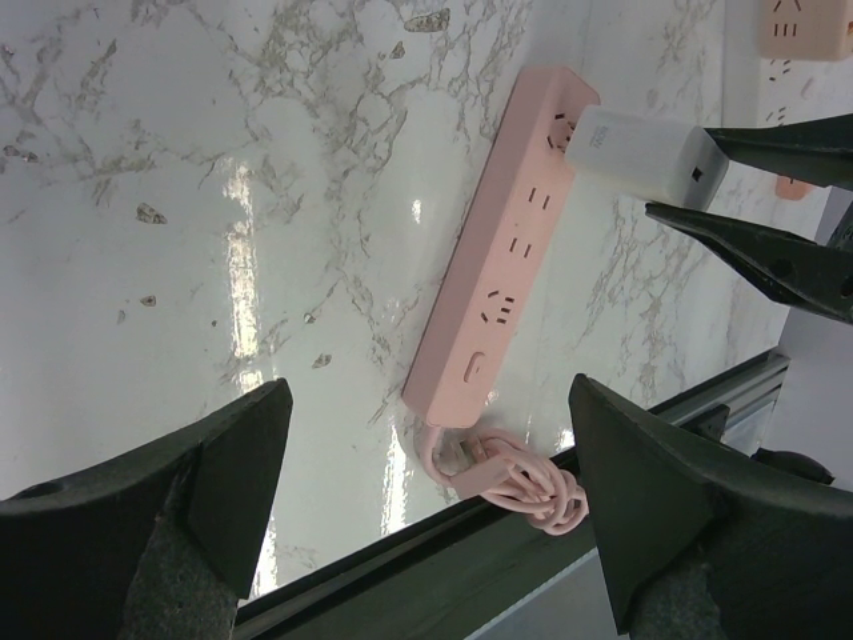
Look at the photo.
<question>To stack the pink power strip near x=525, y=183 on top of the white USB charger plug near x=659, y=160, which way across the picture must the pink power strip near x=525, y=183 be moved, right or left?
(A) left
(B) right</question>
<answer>B</answer>
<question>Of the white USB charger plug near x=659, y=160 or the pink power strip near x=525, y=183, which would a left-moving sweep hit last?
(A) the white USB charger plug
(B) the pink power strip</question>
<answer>B</answer>
